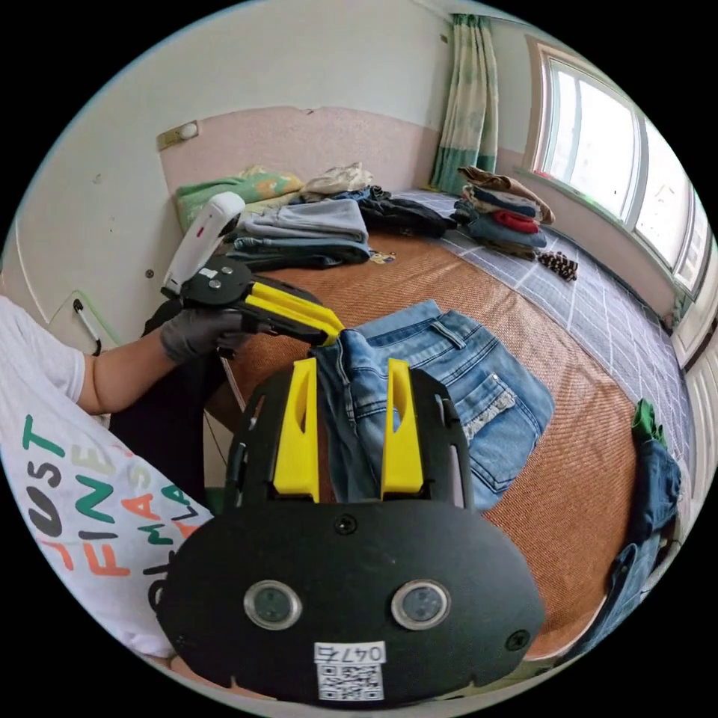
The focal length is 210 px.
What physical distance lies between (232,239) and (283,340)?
0.683 metres

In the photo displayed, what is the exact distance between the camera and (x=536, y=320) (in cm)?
61.9

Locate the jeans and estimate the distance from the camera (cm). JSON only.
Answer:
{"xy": [479, 375], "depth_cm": 41.7}

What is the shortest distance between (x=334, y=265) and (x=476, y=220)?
0.812 metres

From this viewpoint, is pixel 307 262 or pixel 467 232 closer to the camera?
pixel 307 262

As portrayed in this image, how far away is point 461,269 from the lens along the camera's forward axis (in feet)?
2.500

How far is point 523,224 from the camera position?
0.774m

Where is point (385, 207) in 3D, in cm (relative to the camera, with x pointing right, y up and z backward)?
(12.0, 80.4, -88.7)

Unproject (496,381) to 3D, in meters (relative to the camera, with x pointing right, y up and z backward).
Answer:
(0.293, -0.032, -0.407)

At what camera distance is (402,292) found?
0.648 meters

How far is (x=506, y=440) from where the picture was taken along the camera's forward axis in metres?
0.336

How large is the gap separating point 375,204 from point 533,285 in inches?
34.44

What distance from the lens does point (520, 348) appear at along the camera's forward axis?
539 mm

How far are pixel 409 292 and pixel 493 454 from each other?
523 mm

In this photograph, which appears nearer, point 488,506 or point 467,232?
point 488,506

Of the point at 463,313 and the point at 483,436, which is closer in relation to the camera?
the point at 483,436

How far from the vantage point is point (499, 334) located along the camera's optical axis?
1.849 ft

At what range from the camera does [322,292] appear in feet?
2.043
